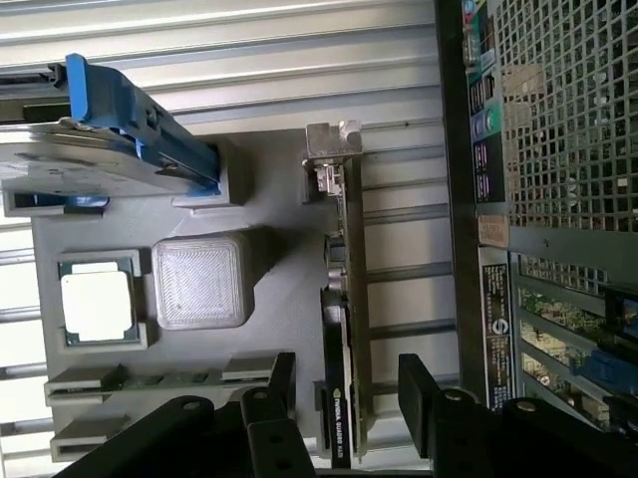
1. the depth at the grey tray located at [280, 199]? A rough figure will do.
0.26 meters
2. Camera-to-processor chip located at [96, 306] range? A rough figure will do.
0.24 meters
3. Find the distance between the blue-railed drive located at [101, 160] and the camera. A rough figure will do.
0.14 meters
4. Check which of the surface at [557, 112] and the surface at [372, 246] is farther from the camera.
The surface at [372, 246]
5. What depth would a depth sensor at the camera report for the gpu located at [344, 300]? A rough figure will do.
0.19 meters
